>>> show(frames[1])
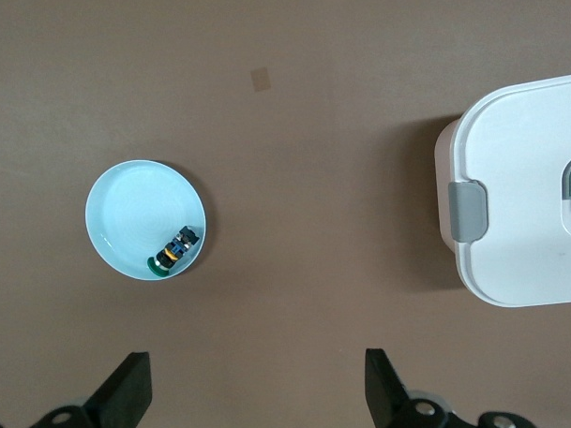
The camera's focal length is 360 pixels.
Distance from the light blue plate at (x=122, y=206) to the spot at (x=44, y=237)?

146 mm

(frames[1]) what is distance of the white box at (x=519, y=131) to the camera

363 mm

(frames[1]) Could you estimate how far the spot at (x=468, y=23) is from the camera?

488 mm

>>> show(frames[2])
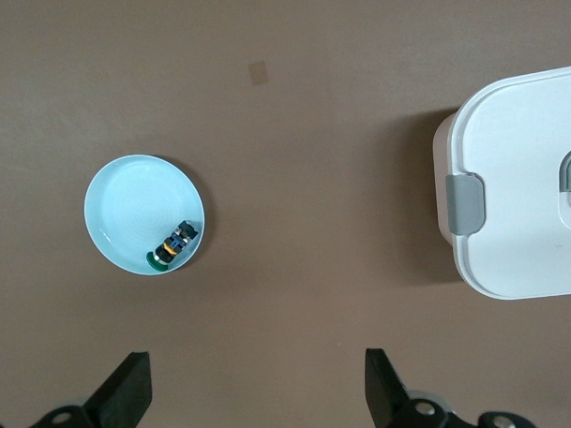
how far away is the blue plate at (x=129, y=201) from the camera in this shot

560 mm

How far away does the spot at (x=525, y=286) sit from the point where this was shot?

396 mm

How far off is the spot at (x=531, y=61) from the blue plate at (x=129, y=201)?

608 mm

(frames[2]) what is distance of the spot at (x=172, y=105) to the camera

530 mm

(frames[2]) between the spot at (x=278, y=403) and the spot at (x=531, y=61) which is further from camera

The spot at (x=278, y=403)

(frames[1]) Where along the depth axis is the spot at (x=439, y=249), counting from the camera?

548 mm

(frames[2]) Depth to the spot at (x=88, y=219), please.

558 mm

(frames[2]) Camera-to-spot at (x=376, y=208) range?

544 mm

